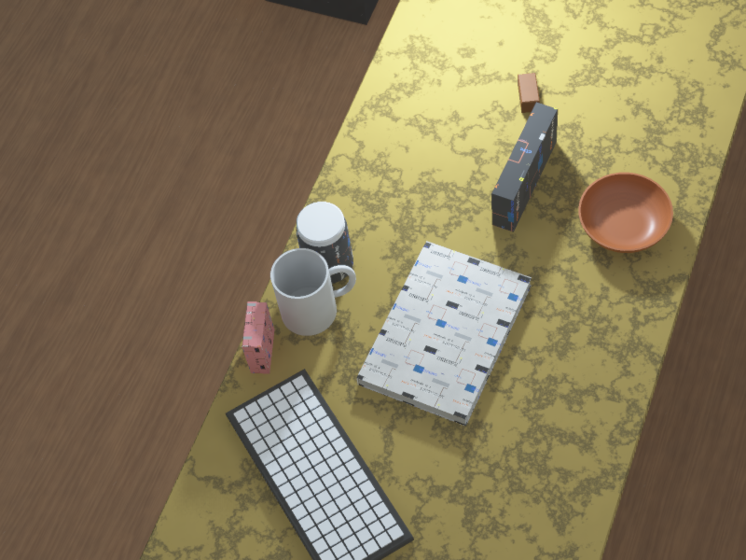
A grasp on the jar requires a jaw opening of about seven centimetres.
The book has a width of seventeen centimetres.
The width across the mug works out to eleven centimetres.
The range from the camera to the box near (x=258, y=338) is two hundred eight centimetres.
